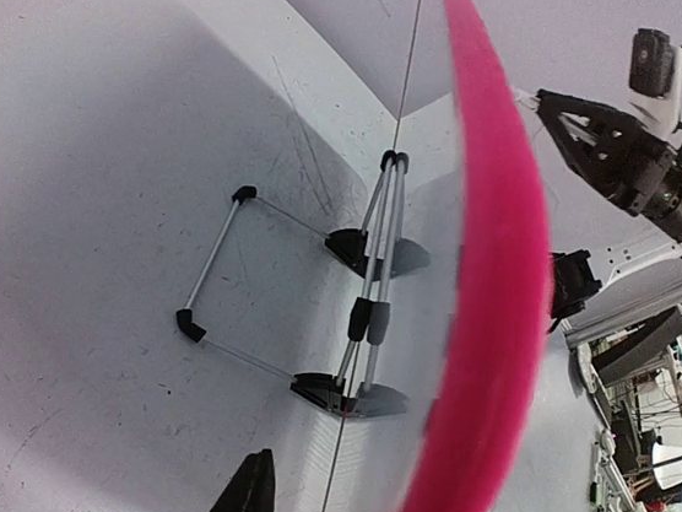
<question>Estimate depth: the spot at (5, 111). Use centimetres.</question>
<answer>23.5 centimetres.</answer>
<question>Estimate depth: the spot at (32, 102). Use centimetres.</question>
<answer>25.5 centimetres.</answer>
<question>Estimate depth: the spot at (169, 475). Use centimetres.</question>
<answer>22.3 centimetres.</answer>
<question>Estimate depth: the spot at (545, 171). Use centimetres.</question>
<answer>66.9 centimetres.</answer>
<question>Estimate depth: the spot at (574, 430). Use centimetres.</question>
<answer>66.8 centimetres.</answer>
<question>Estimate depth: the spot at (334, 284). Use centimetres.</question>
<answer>40.5 centimetres.</answer>
